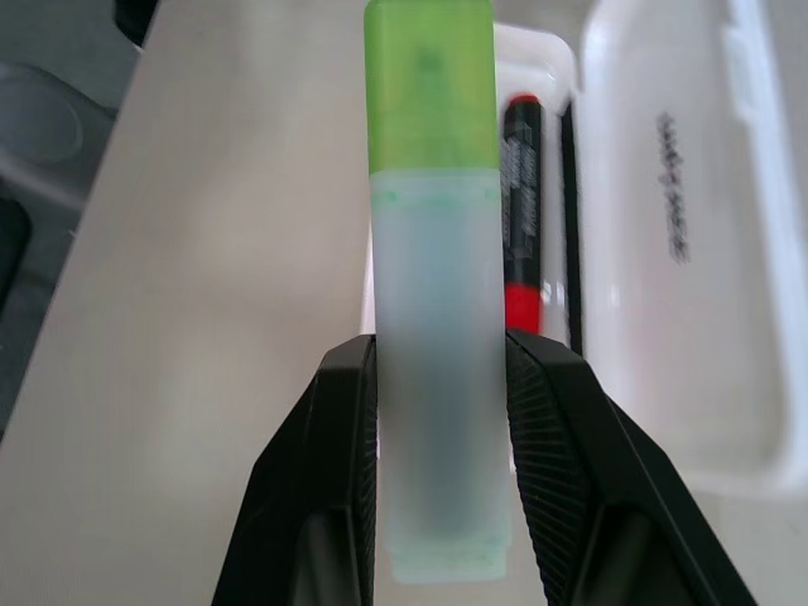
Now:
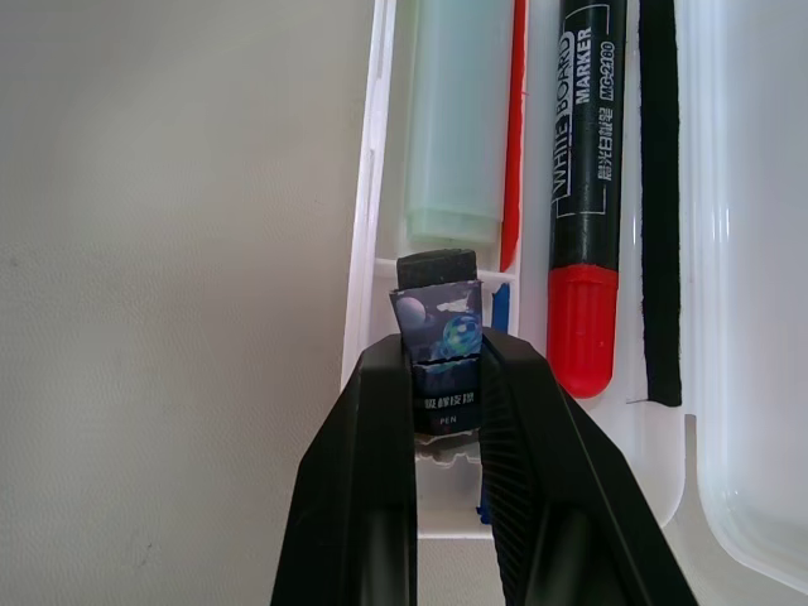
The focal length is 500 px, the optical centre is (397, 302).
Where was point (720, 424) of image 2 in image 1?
[628, 402]
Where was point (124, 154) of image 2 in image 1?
[230, 226]
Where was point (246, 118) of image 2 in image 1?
[303, 203]
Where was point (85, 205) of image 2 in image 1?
[206, 256]
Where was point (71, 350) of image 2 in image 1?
[195, 342]
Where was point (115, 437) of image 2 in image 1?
[219, 397]
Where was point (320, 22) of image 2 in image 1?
[349, 144]
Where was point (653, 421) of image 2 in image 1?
hidden
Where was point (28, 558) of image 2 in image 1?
[166, 468]
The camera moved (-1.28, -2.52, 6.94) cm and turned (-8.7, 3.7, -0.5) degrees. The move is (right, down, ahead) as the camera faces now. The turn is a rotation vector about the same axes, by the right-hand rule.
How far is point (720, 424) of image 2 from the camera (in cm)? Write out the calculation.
In image 1: (628, 402)
Lens distortion: small
Without the rotation = (628, 402) rotated by (8.7, -3.7, 0.5) degrees = (586, 325)
Parallax in x = 586 − 720 = -134 px
Pixels from centre = 586 − 397 = 189 px
Depth = (focal length × move right − pixels from centre × move ahead) / parallax = (500 × (-1.28) − 189 × 6.94) / (-134) = (-640 − 1311.66) / (-134) = -1951.66 / (-134) = 14.6 cm
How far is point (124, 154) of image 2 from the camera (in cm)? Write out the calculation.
In image 1: (230, 226)
Lens distortion: small
Without the rotation = (230, 226) rotated by (8.7, -3.7, 0.5) degrees = (187, 141)
Parallax in x = 187 − 124 = 63 px
Pixels from centre = 187 − 397 = -210 px
Depth = (focal length × move right − pixels from centre × move ahead) / parallax = (500 × (-1.28) − (-210) × 6.94) / 63 = (-640 − (-1457.4)) / 63 = 817.4 / 63 = 13.0 cm
